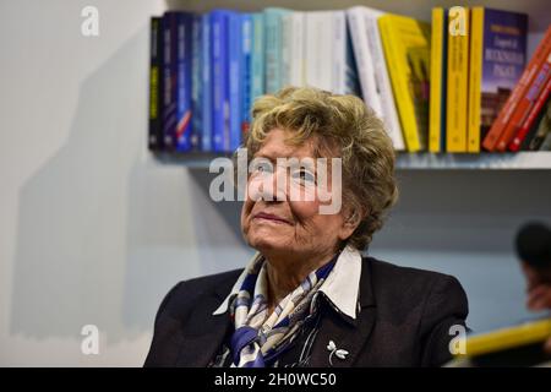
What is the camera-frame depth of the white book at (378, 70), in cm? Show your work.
Edges: (370, 8), (395, 149)
Physical span parallel to the image plane ≈ 21.2 cm
Span in the image = √((395 − 370)² + (149 − 8)²) = 143 px
Focal length ≈ 1220 px
Distance = focal length × physical span ÷ span in the image = 1220 × 21.2 ÷ 143 = 180.9 cm
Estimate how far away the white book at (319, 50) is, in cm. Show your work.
Edges: (318, 11), (318, 88)
Physical span parallel to the image plane ≈ 11.4 cm
Span in the image = 88 − 11 = 77 px
Distance = focal length × physical span ÷ span in the image = 1220 × 11.4 ÷ 77 = 180.6 cm
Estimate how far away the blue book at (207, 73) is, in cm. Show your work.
Edges: (206, 13), (206, 151)
Physical span parallel to the image plane ≈ 21.0 cm
Span in the image = 151 − 13 = 138 px
Distance = focal length × physical span ÷ span in the image = 1220 × 21.0 ÷ 138 = 185.7 cm
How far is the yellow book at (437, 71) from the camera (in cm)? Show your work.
Edges: (438, 7), (436, 153)
Physical span parallel to the image plane ≈ 21.4 cm
Span in the image = √((438 − 436)² + (153 − 7)²) = 146 px
Distance = focal length × physical span ÷ span in the image = 1220 × 21.4 ÷ 146 = 178.8 cm
